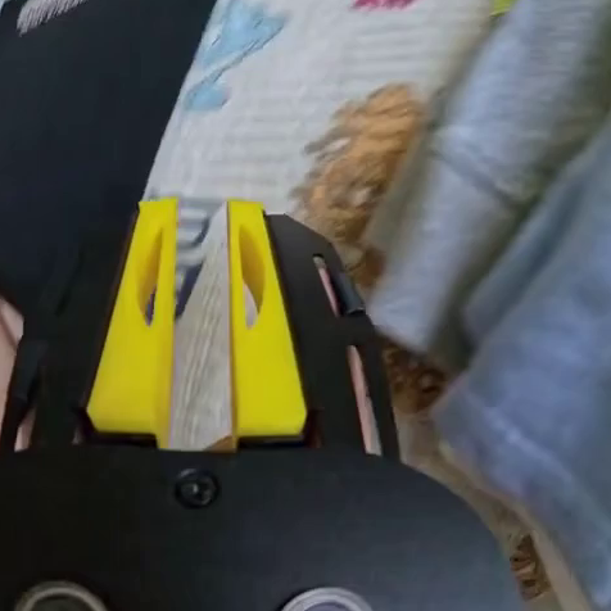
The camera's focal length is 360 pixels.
Estimate how far from the lens point (371, 69) is. Round it. Answer in a sentence. The range from the camera to point (371, 69) is 26 cm.
When you look at this picture and think about how far things are from the camera, which would you say is nearer, point (73, 203) or point (44, 91)? Answer in a sentence. Between point (73, 203) and point (44, 91), the lens is nearest to point (73, 203).
Determine whether point (428, 389) or point (75, 176) is closer to the camera. Answer in a sentence. Comparing point (428, 389) with point (75, 176), the nearer to the camera is point (428, 389).
How much distance separates the camera from point (351, 136)? Round it. Answer in a sentence. The range from the camera to point (351, 136) is 27 cm.
Estimate the camera's range to point (184, 60). Round it. Answer in a sentence. Point (184, 60) sits 32 cm from the camera.
In three-dimensional space, how far apart are point (75, 176) and point (371, 69)? Round it. Answer in a sentence. The distance separating point (75, 176) and point (371, 69) is roughly 34 cm.
